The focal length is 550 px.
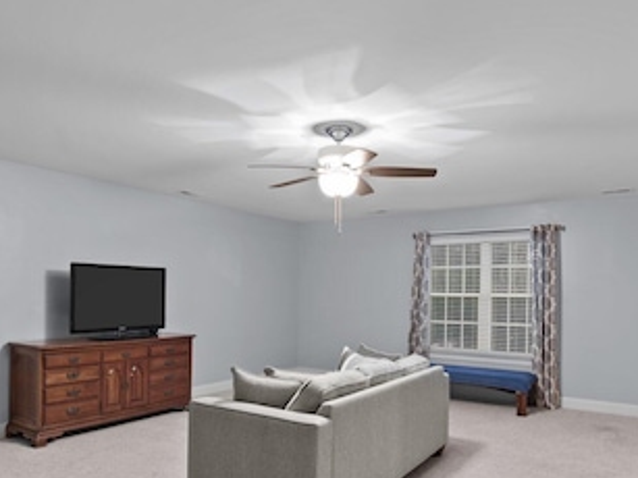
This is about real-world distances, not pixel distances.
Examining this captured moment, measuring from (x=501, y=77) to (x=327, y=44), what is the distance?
936 millimetres

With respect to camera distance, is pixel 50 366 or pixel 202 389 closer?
pixel 50 366

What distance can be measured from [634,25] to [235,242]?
5.38 m

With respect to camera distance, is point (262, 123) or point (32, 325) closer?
point (262, 123)

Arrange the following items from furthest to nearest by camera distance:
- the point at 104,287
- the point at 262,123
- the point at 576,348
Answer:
the point at 576,348
the point at 104,287
the point at 262,123

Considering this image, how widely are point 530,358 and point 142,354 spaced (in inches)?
171

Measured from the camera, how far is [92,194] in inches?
212

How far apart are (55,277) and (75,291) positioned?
294 millimetres

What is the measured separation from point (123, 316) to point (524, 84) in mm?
4117

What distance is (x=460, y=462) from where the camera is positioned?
4.10 m

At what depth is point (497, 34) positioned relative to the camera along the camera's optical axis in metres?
2.40

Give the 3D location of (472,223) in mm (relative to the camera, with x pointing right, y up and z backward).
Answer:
(1874, 150, -6957)

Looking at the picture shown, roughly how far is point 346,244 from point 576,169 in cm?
362

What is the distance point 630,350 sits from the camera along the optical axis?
5.91m

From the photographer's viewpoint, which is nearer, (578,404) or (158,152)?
(158,152)

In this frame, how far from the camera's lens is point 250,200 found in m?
6.47

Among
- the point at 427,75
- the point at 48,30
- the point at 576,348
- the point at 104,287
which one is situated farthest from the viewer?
the point at 576,348

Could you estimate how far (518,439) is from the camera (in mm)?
4783

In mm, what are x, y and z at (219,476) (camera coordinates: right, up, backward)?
(-561, -1335, -2936)

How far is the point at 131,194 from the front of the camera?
579 cm

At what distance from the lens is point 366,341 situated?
757cm

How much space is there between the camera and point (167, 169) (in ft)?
16.0

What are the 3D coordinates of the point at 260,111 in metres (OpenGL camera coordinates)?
(-0.35, 0.72, -3.31)
